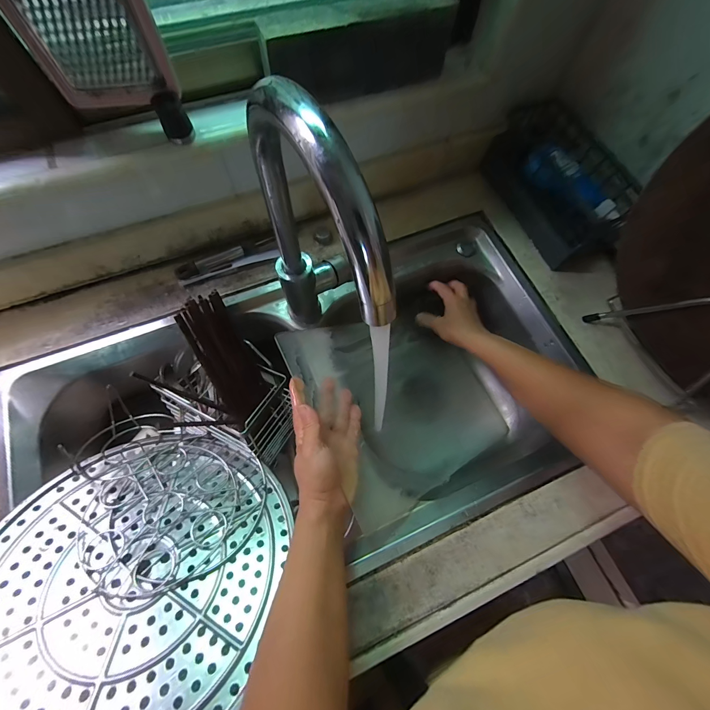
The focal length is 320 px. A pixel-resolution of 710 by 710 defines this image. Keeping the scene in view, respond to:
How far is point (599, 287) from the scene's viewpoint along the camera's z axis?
464mm

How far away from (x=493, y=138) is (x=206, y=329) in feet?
1.768

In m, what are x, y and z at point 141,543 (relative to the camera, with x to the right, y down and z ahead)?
(-0.244, 0.215, 0.367)

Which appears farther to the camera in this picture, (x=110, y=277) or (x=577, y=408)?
(x=110, y=277)

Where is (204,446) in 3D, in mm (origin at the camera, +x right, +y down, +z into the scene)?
(-214, 130, 459)

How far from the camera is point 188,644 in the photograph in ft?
1.024

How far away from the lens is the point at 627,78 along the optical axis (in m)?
0.435

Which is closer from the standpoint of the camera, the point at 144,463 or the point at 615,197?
the point at 144,463

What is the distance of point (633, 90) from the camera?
43.1 centimetres

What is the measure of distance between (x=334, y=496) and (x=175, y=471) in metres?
0.236

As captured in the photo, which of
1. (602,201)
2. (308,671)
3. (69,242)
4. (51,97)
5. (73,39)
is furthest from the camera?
(602,201)

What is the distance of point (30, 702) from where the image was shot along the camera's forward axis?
0.901 feet

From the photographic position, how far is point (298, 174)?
478mm

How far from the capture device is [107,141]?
0.360 meters

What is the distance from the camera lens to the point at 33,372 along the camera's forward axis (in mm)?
422

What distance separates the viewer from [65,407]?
429 millimetres

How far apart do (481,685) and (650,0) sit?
72.3cm

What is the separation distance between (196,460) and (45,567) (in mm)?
171

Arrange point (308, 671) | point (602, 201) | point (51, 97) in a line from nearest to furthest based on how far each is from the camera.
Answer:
point (308, 671)
point (51, 97)
point (602, 201)

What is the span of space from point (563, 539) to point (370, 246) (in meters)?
0.414

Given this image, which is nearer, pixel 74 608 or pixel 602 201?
pixel 74 608

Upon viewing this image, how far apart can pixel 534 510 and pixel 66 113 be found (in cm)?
68.8

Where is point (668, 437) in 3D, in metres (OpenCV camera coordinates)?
(0.233, 0.062, 0.239)
